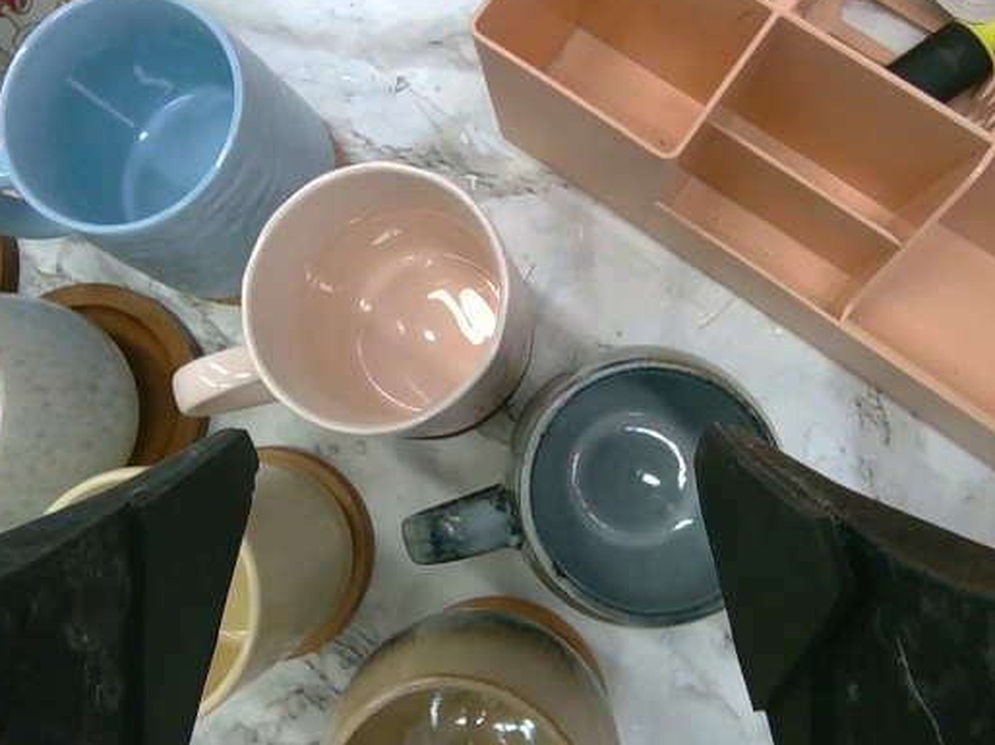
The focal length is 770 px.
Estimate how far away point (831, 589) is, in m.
0.090
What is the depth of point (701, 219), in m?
0.318
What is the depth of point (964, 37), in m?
0.307
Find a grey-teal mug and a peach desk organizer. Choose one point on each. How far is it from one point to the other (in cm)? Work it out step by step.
Grey-teal mug: at (597, 498), depth ~ 24.9 cm
Peach desk organizer: at (713, 103), depth ~ 24.4 cm
Gap in the image plane ~ 13.3 cm
Depth gap = 24.9 - 24.4 = 0.5 cm
Straight-line distance = sqrt(gap in the image plane**2 + depth gap**2) = sqrt(13.3**2 + 0.5**2) = 13.3 cm
